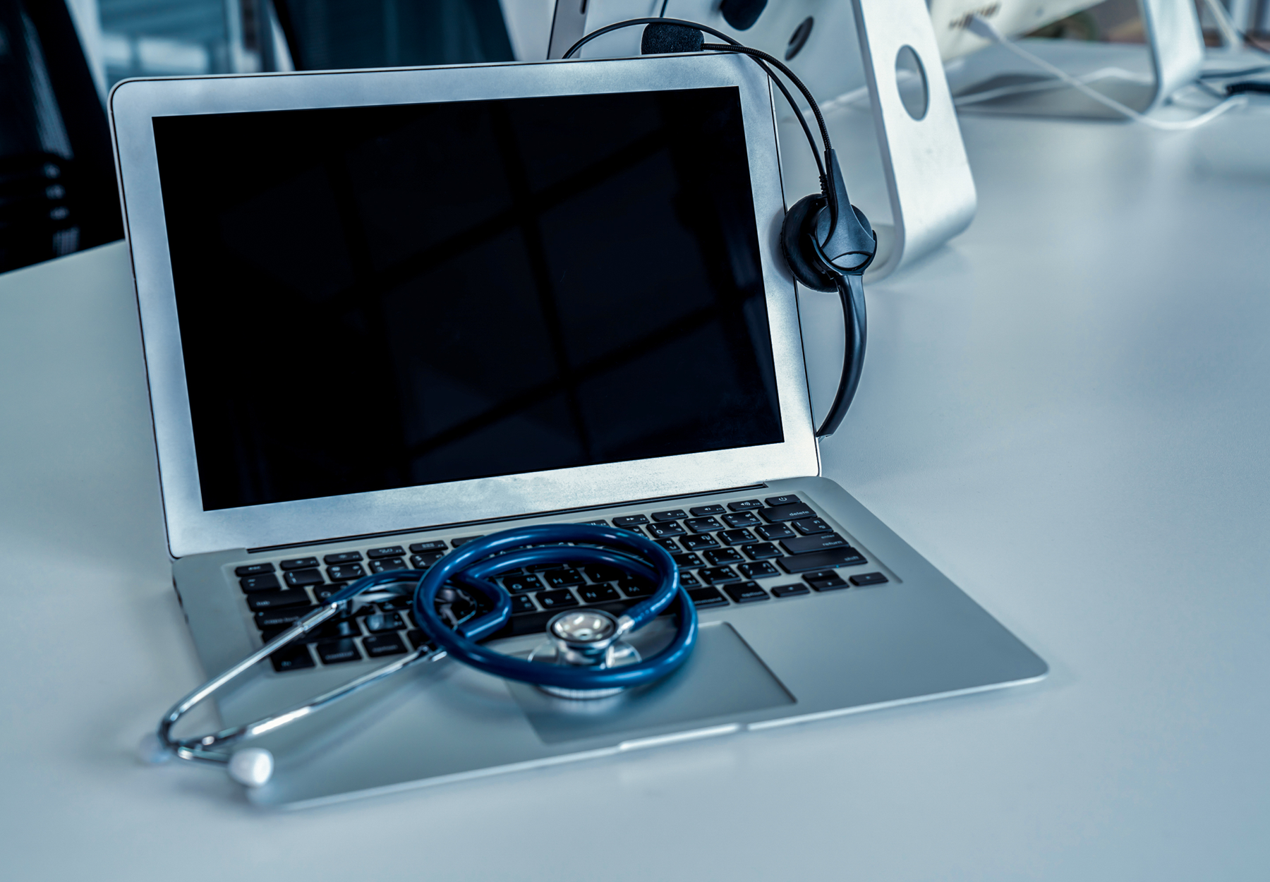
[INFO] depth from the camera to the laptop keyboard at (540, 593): 60.3 cm
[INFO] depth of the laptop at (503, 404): 68.4 cm
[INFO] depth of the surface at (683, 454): 70.0 cm
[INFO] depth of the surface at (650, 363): 70.6 cm
